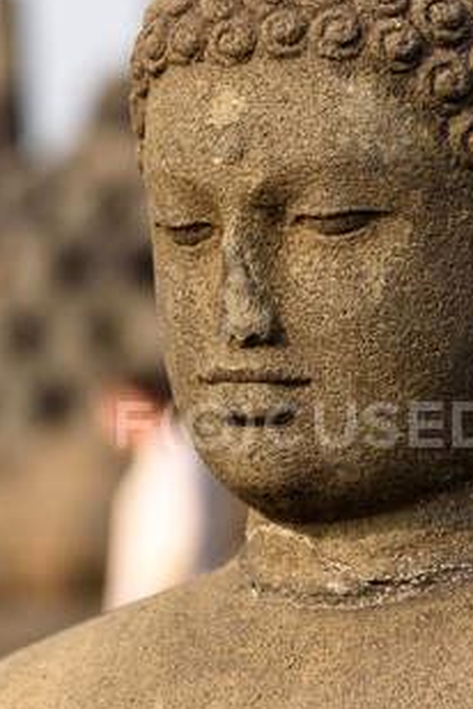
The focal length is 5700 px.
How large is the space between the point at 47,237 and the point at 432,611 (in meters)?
48.0

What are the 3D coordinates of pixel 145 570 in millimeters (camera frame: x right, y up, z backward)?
(-220, -524, -13838)

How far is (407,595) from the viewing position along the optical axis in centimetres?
661

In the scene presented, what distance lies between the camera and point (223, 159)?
6.61 meters

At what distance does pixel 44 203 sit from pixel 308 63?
5228 centimetres

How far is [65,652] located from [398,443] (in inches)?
26.6

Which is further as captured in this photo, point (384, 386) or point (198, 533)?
point (198, 533)

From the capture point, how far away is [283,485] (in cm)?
662

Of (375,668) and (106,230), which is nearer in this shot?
(375,668)

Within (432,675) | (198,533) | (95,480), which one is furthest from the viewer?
(95,480)

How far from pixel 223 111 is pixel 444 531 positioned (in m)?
0.55

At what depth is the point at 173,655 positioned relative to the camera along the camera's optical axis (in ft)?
22.1

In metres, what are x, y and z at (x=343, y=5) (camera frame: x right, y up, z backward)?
(0.12, 0.40, -6.54)

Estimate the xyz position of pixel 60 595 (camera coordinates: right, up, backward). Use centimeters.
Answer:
(-103, -142, -3356)

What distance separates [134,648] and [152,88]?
69cm

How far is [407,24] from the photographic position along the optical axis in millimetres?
6526

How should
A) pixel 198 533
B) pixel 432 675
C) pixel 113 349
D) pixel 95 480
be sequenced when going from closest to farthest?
pixel 432 675, pixel 198 533, pixel 95 480, pixel 113 349

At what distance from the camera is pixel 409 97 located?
655 cm

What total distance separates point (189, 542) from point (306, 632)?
23.2ft

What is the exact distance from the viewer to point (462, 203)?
6.59 metres

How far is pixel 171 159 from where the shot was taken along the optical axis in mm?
6769

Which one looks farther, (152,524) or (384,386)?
(152,524)

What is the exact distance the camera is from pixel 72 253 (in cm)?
5317
